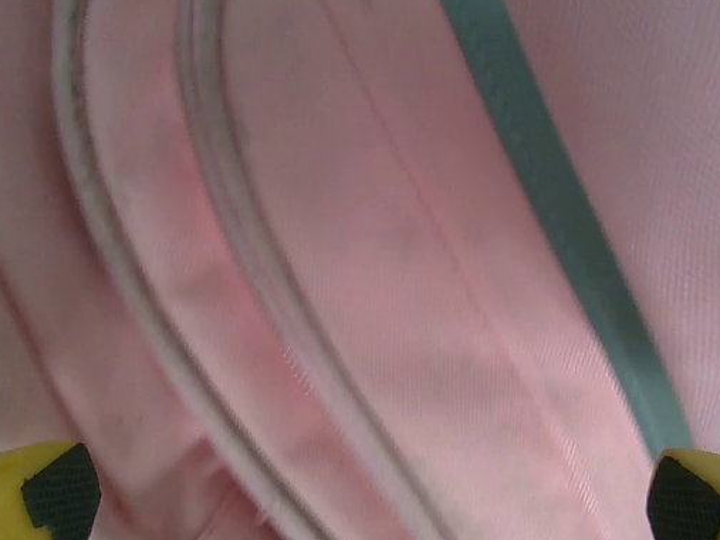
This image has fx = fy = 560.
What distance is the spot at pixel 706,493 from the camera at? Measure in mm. 78
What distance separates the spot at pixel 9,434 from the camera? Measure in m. 0.113
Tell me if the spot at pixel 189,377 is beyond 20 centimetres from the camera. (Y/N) N
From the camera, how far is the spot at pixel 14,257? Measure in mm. 109
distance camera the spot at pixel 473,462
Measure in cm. 12.0
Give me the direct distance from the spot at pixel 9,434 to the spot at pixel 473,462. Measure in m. 0.096
